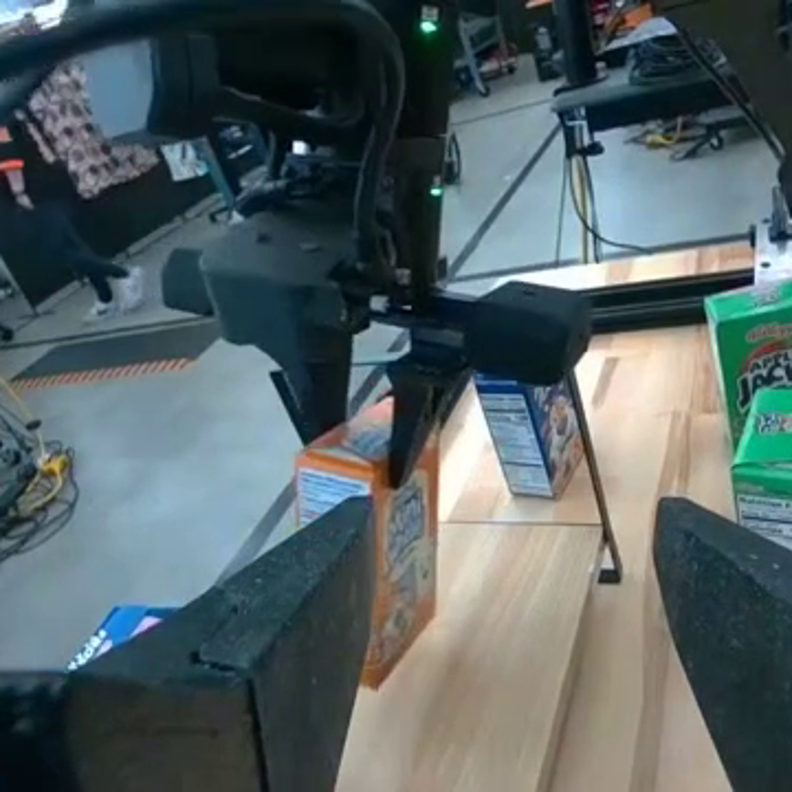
Query: Which border of the frame, right or left, lies nearest the green cereal box located at (771, 320)?
Result: Right.
Query: Hit the green cereal box located at (771, 320) from its right side, as seen in the image: would it move toward the picture's middle?
Result: Yes.
